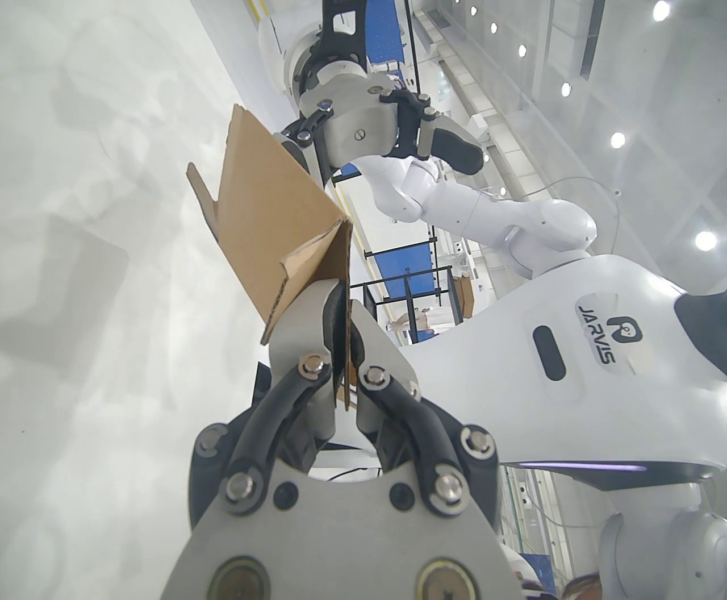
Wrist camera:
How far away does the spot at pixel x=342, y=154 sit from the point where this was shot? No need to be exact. Somewhere near 20cm.
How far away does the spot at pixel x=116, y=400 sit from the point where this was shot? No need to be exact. Somewhere near 22cm.
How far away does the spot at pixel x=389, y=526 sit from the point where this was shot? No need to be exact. Somewhere near 5cm.
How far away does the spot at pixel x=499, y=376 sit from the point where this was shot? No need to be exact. Somewhere near 36cm.
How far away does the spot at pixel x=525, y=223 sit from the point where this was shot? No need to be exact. Somewhere near 46cm.
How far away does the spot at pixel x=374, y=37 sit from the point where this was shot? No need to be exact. Somewhere near 220cm.
